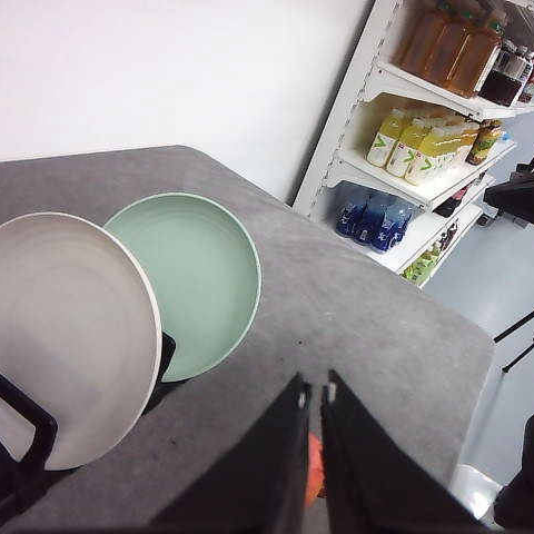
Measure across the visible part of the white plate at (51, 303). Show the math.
Actual size ≈ 20.0 cm
Edge pixels: (1, 226), (131, 425)
Size in the image = √((131 − 1)² + (425 − 226)²) = 238 px
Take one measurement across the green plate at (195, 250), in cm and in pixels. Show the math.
Actual size ≈ 19.3 cm
Edge pixels: (163, 193), (224, 356)
Size in the image = √((224 − 163)² + (356 − 193)²) = 174 px
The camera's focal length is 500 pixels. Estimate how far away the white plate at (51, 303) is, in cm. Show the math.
Distance from the camera = focal length × actual size / size in the image = 500 × 20.0 / 238 = 42.0 cm
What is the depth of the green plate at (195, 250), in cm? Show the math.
Distance from the camera = focal length × actual size / size in the image = 500 × 19.3 / 174 = 55.5 cm
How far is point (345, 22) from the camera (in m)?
1.475
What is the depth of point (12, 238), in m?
0.431
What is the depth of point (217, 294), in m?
0.555
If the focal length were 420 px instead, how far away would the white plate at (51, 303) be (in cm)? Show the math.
Distance from the camera = focal length × actual size / size in the image = 420 × 20.0 / 238 = 35.3 cm
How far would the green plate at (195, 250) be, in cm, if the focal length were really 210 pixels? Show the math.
Distance from the camera = focal length × actual size / size in the image = 210 × 19.3 / 174 = 23.3 cm
